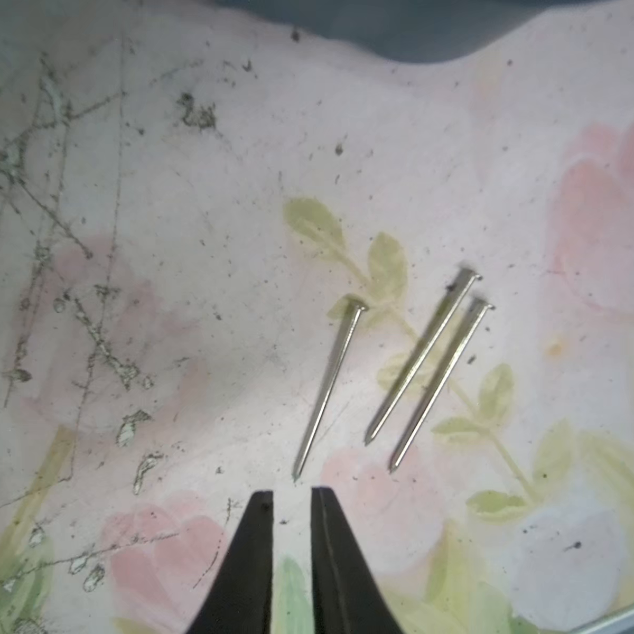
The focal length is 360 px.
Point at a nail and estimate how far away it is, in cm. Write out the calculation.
Pixel: (480, 305)
Edge pixels: (391, 459), (485, 301)
Apparent size = √((485 - 391)² + (459 - 301)²) = 184 px
True size ≈ 6.9 cm
Depth = focal length × true size / apparent size = 360 × 6.9 / 184 = 13.5 cm
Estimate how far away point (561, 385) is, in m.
0.14
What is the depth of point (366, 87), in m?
0.12
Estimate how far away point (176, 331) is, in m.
0.13
